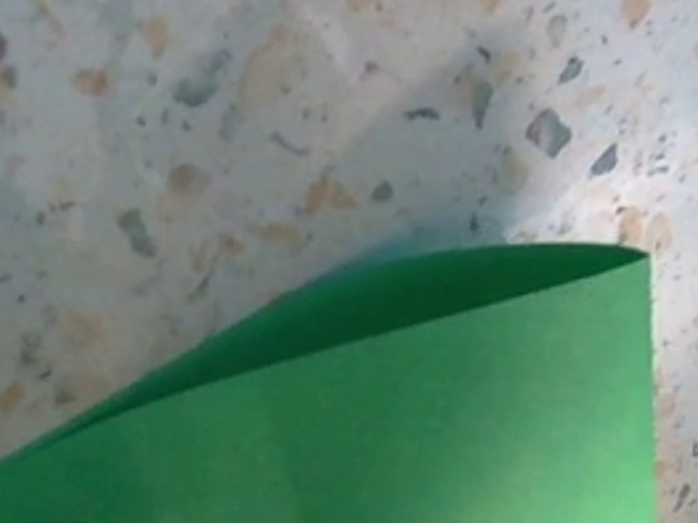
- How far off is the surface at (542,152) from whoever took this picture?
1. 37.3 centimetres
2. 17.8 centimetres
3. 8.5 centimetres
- 3.
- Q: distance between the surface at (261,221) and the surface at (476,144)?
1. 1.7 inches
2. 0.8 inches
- 2.
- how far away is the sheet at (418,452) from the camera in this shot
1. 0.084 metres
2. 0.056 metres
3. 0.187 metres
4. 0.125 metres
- 1.
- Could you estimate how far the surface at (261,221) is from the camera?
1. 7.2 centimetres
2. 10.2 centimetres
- 1.
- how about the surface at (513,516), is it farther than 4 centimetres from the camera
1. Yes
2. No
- 1.
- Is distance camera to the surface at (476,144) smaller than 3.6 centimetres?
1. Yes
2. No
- 2.
